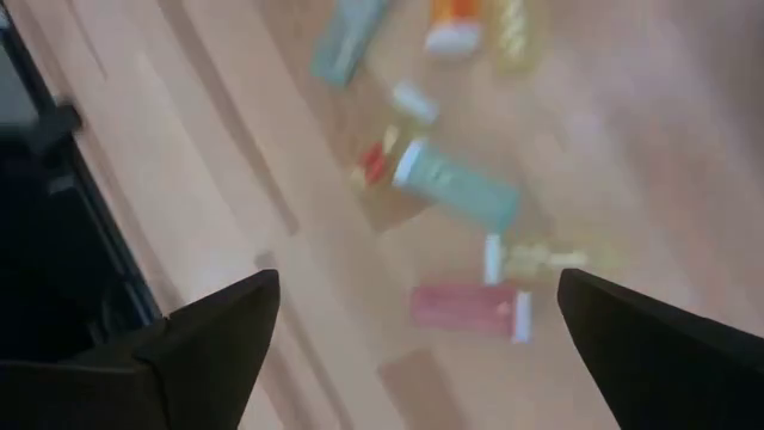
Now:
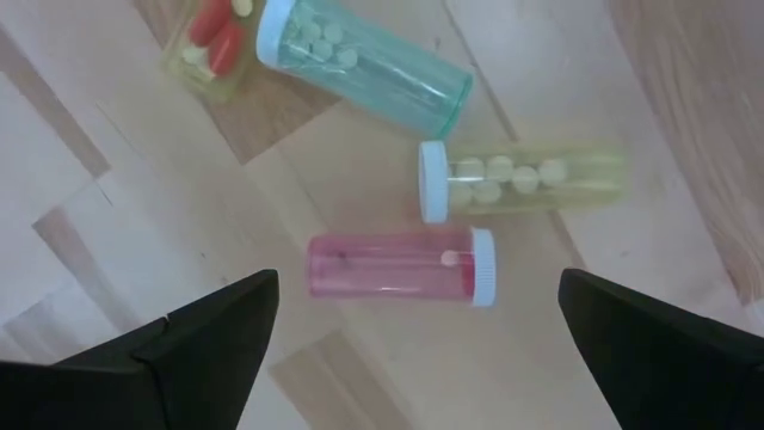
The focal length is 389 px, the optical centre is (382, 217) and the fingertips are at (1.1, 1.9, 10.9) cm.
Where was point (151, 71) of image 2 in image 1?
[333, 177]
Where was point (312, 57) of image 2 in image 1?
[424, 179]
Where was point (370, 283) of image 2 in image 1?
[449, 320]
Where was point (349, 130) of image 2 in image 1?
[442, 219]
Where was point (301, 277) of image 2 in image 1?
[405, 311]
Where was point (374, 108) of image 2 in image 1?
[458, 209]
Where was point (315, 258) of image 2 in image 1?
[414, 298]
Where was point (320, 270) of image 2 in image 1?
[417, 306]
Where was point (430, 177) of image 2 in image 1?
[490, 256]
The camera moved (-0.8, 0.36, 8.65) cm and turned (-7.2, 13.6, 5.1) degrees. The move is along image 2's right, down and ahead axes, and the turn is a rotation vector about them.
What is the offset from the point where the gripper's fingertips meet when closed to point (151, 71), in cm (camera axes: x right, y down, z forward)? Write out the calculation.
Match in image 1: (333, 177)
Lens distortion: small
With the camera's turn undone = (333, 177) rotated by (7.2, -13.6, -5.1) degrees = (226, 132)
Parallax in x = 226 - 151 = 75 px
Pixels from centre = 226 - 382 = -156 px
Depth = (focal length * move right - pixels from centre * move ahead) / parallax = (389 * (-0.8) - (-156) * 8.65) / 75 = (-311.2 - (-1349.4)) / 75 = 1038.2 / 75 = 13.8 cm
Right of the camera: about -8.3 cm
Down from the camera: about -5.3 cm
Offset = (right, down, depth) - fingertips = (-8.3, -5.3, 13.8) - (1.1, 1.9, 10.9) = (-9.4, -7.2, 2.9) cm
Between the fingers? no
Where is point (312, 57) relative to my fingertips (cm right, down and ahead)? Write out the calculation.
Match in image 1: (424, 179)
Lens distortion: small
With the camera's turn undone = (424, 179) rotated by (7.2, -13.6, -5.1) degrees = (325, 129)
Parallax in y = 129 - 57 = 72 px
Pixels from centre = 129 - 217 = -88 px
Depth = (focal length * move down - pixels from centre * move ahead) / parallax = (389 * 0.36 - (-88) * 8.65) / 72 = (140.04 - (-761.2)) / 72 = 901.24 / 72 = 12.5 cm
Right of the camera = (x - centre x) * depth / focal length = (312 - 382) * 12.5 / 389 = -2.2 cm
Down from the camera = (y - centre y) * depth / focal length = (57 - 217) * 12.5 / 389 = -5.1 cm
Offset = (right, down, depth) - fingertips = (-2.2, -5.1, 12.5) - (1.1, 1.9, 10.9) = (-3.3, -7.0, 1.6) cm
Between the fingers? no
